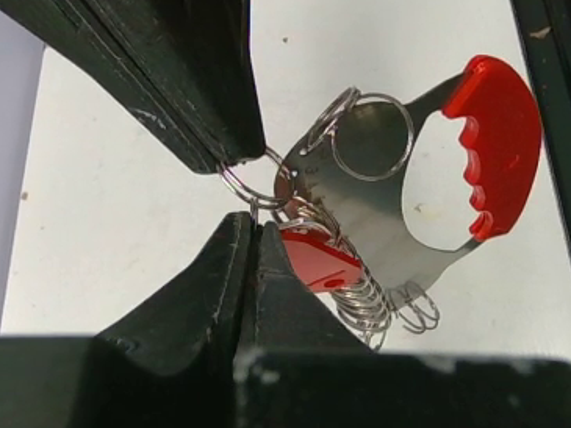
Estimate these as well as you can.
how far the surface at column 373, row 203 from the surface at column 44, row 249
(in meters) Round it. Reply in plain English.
The segment joining the surface at column 373, row 203 and the surface at column 44, row 249 has a length of 0.73 m.

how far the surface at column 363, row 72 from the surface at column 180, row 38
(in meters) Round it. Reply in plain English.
The segment joining the surface at column 363, row 72 and the surface at column 180, row 38 has a length of 0.48 m.

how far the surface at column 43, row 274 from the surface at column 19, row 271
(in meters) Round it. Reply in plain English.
The segment joining the surface at column 43, row 274 and the surface at column 19, row 271 has a length of 0.06 m.

